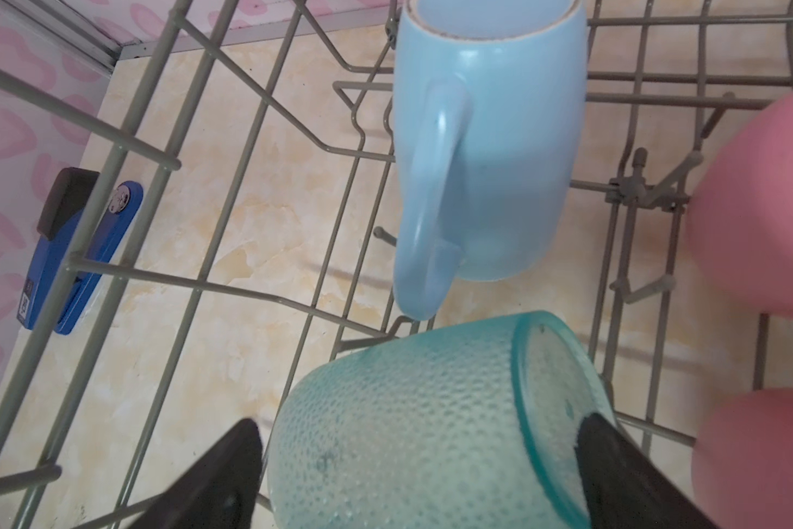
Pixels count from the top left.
<question>Could the gripper sweep through the whole left half of the photo and hit the blue stapler?</question>
<answer>yes</answer>
<question>Which horizontal direction in the camera image points from the blue stapler toward the light-blue mug: right or left?</question>
<answer>right</answer>
<question>Would a depth camera at this viewpoint give the light-blue mug a greater depth reading than the blue stapler?</question>
<answer>no</answer>
<question>To focus on the blue stapler instead of the light-blue mug, should a photographer set the lens farther or nearer?</question>
<answer>farther</answer>
